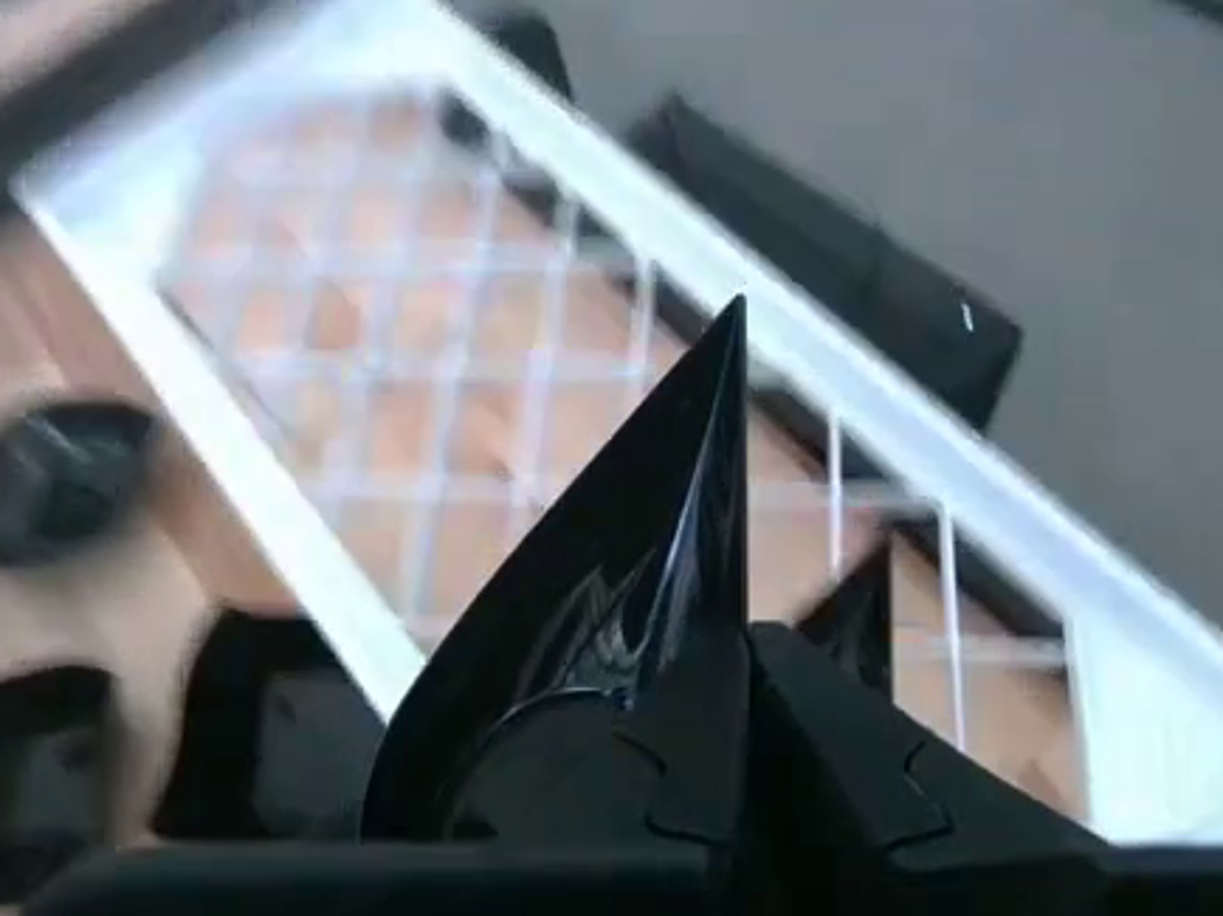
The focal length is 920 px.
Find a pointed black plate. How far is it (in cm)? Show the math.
Location: (57, 466)
Edge pixels: (39, 407), (39, 562)
Size in the image = 562 - 407 = 155 px
Physical size: about 7.0 cm
Depth = focal length * physical size / size in the image = 920 * 7.0 / 155 = 41.5 cm
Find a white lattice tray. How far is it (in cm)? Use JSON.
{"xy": [395, 339], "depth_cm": 24.5}
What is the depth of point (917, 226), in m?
1.362
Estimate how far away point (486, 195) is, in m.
0.262
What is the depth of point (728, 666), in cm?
9.0
